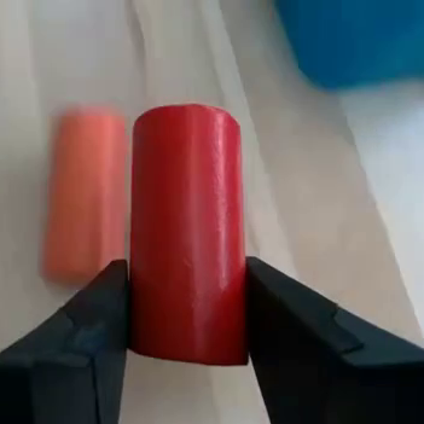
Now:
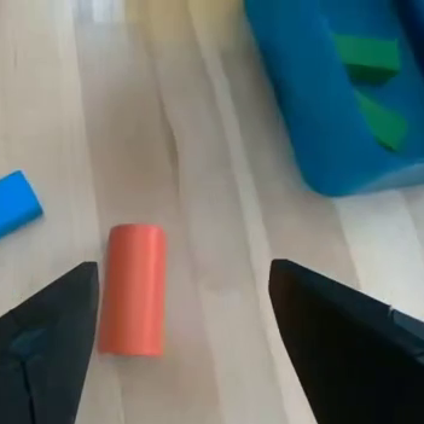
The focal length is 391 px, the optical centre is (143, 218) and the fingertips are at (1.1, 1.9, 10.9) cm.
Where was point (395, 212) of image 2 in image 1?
[414, 110]
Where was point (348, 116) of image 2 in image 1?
out of view
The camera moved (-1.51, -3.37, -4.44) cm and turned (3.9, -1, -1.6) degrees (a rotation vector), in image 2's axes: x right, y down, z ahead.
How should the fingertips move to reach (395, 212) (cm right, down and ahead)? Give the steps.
In image 1: (414, 110)
Lens distortion: small
Corrected for the turn = (414, 110) rotated by (-3.9, 1, 1.6) degrees = (422, 145)
Shift in y = 145 - 212 = -67 px
Pixels from centre = 145 - 218 = -73 px
Depth = (focal length × move down - pixels from centre × move ahead) / shift = (391 × (-3.37) - (-73) × (-4.44)) / (-67) = (-1317.67 - 324.12) / (-67) = -1641.79 / (-67) = 24.5 cm
Right of the camera = (x - centre x) × depth / focal length = (395 - 143) × 24.5 / 391 = 15.8 cm
Down from the camera = (y - centre y) × depth / focal length = (212 - 218) × 24.5 / 391 = -0.4 cm
Offset = (right, down, depth) - fingertips = (15.8, -0.4, 24.5) - (1.1, 1.9, 10.9) = (14.7, -2.3, 13.6) cm
Between the fingers? no
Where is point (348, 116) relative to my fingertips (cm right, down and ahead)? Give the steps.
In image 1: out of view, so can't triangulate
Depth by eye ≈ 18.5 cm
Right of the camera = (x - centre x) × depth / focal length = (348 - 143) × 18.5 / 391 = 9.7 cm
Down from the camera = (y - centre y) × depth / focal length = (116 - 218) × 18.5 / 391 = -4.8 cm
Offset = (right, down, depth) - fingertips = (9.7, -4.8, 18.5) - (1.1, 1.9, 10.9) = (8.6, -6.7, 7.6) cm
Between the fingers? no
